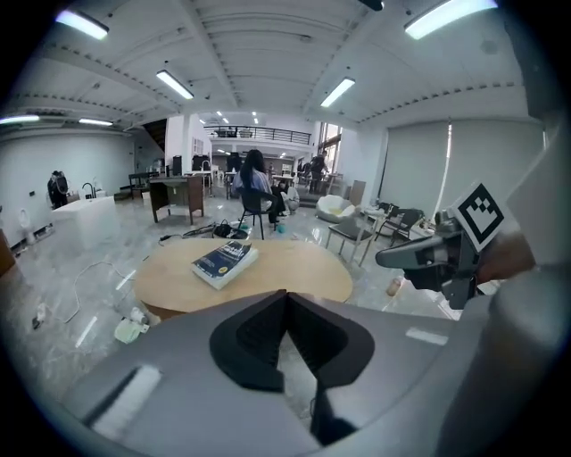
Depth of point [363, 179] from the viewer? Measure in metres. about 3.69m
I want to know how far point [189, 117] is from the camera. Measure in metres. about 2.83m
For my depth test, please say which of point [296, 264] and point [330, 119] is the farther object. point [330, 119]
